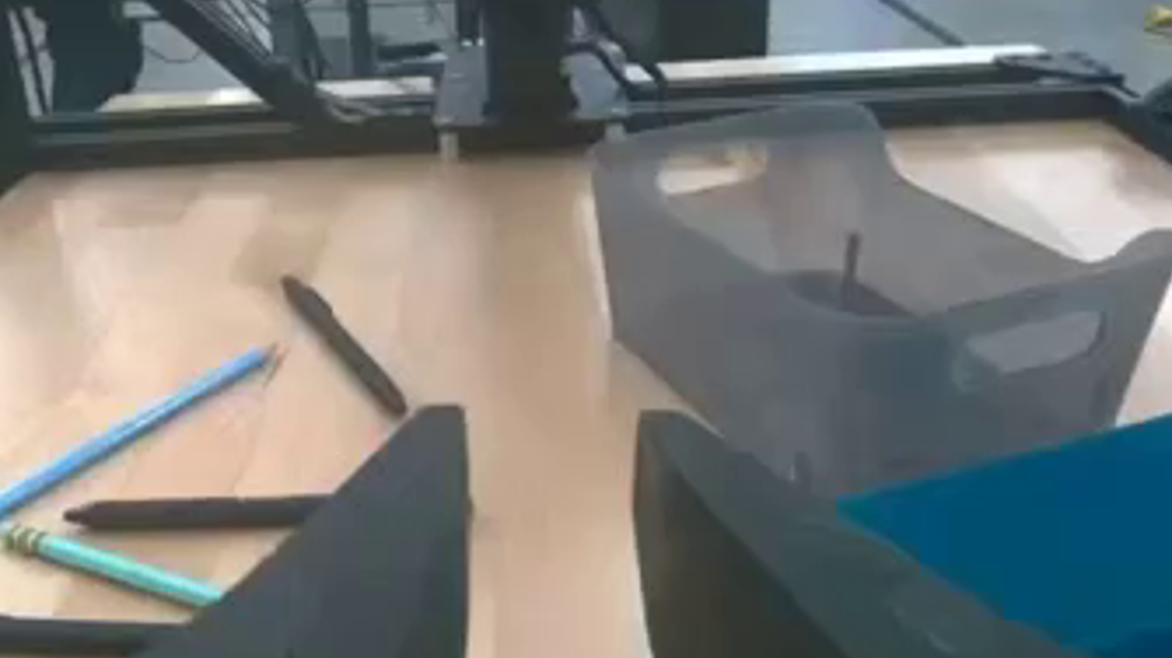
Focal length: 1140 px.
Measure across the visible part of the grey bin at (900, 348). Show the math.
Real size: about 20.4 cm
Edges: (595, 202), (1115, 410)
Apparent size = sqrt((1115 - 595)^2 + (410 - 202)^2) = 560 px
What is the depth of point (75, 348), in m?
0.527
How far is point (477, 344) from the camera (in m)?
0.505
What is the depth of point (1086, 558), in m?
0.300
